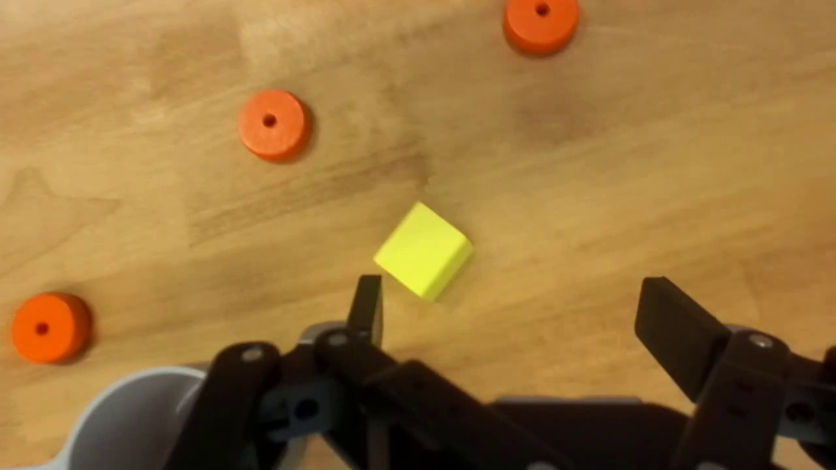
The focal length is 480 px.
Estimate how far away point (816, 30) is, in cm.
23.4
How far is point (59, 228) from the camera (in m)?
0.262
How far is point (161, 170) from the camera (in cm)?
25.9
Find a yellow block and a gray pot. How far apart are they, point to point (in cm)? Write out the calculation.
Yellow block: at (424, 251), depth ≈ 21.3 cm
Gray pot: at (124, 410), depth ≈ 20.3 cm
Offset in the image plane ≈ 14.4 cm
Depth offset = 21.3 - 20.3 = 1.0 cm
Distance = √(offset in the image plane² + depth offset²) = √(14.4² + 1.0²) = 14.4 cm
